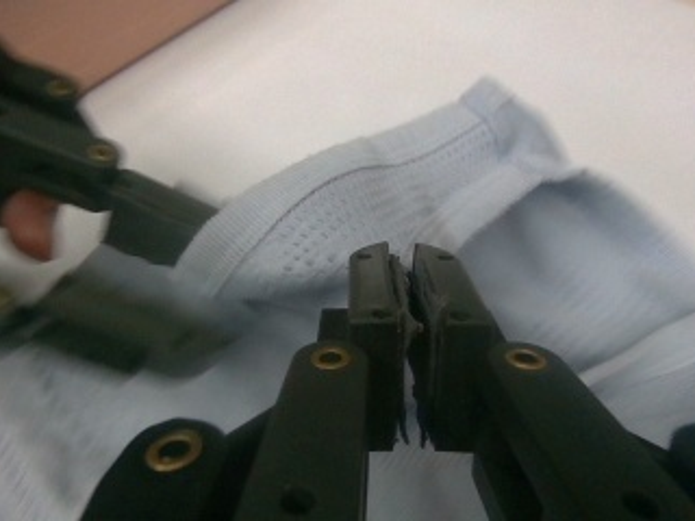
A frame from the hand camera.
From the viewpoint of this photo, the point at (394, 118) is 0.250m away.
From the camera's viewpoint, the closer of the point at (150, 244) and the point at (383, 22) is the point at (150, 244).
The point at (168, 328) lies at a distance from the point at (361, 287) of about 0.044m.
